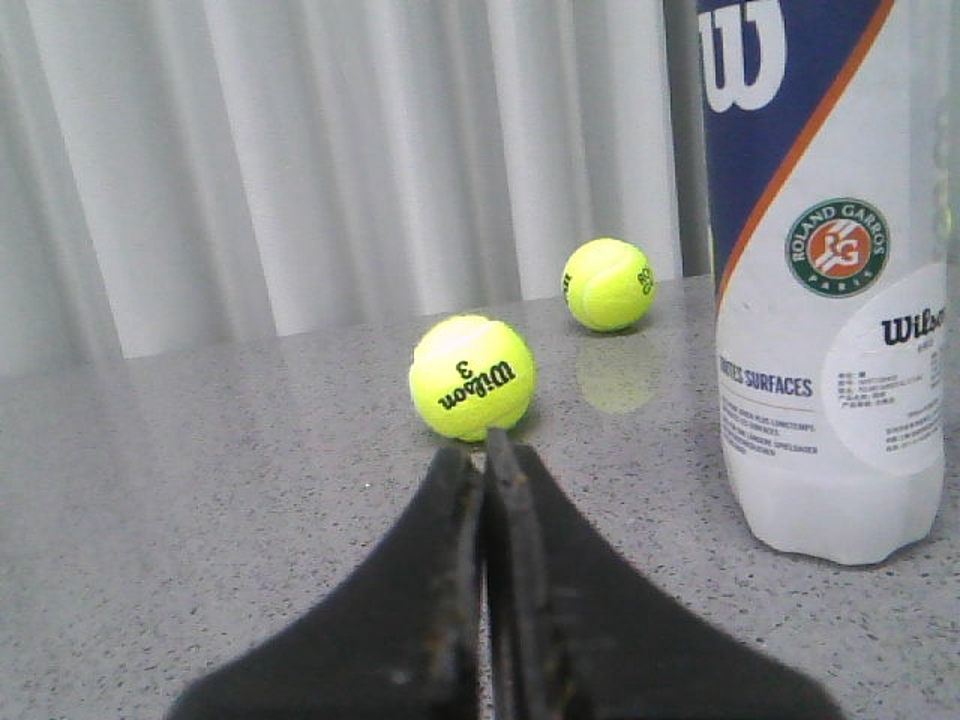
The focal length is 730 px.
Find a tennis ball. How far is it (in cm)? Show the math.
Pixel: (474, 368)
Endpoints: (458, 439), (485, 317)
Size in pixels = sqrt((485 - 458)**2 + (439 - 317)**2) = 125 px
Actual size ~ 6.6 cm
Depth = focal length * actual size / size in pixels = 730 * 6.6 / 125 = 38.5 cm
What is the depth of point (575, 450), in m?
0.374
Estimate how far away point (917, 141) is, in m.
0.215
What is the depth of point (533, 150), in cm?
63.8
